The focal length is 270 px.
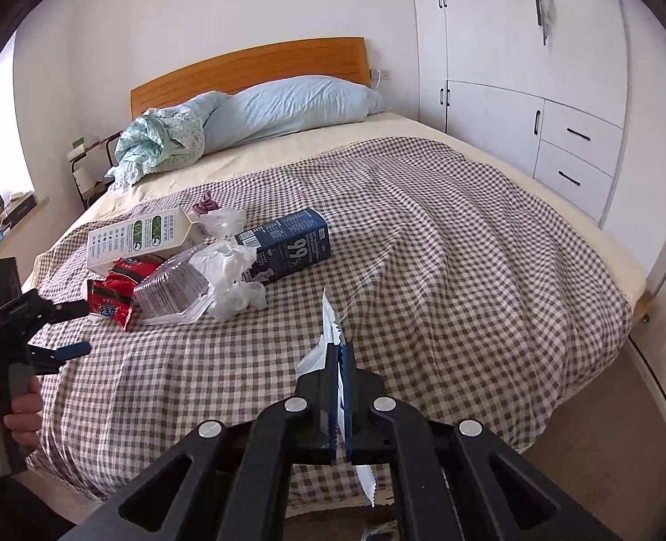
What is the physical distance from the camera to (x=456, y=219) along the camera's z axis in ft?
1.50

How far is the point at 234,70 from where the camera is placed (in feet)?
4.62

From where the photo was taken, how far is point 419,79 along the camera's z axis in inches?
67.59

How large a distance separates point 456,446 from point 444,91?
2049 mm

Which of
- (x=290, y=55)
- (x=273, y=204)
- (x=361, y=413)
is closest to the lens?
(x=361, y=413)

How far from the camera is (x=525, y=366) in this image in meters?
0.22

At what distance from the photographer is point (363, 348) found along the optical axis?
273 mm

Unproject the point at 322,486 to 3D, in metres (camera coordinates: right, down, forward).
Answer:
(-0.010, 0.184, 0.182)

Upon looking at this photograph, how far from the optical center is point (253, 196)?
2.049ft

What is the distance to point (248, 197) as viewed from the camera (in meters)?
0.62

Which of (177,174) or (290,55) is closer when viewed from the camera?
(177,174)

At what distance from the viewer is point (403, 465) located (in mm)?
55

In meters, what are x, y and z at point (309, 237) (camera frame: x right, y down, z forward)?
(-0.032, -0.044, 0.370)

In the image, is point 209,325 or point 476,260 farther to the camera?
point 476,260

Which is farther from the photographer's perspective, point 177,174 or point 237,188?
point 177,174

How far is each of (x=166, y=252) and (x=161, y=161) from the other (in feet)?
2.89

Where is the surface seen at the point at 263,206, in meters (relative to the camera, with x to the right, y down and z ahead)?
(-0.148, -0.136, 0.566)

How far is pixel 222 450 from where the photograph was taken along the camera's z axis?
2.41 inches

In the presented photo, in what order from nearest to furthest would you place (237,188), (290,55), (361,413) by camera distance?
(361,413) → (237,188) → (290,55)

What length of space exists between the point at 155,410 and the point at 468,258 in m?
0.45

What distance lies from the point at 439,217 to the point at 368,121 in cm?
101.5

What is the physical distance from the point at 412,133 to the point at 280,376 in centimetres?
109.0

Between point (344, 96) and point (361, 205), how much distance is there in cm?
93.6
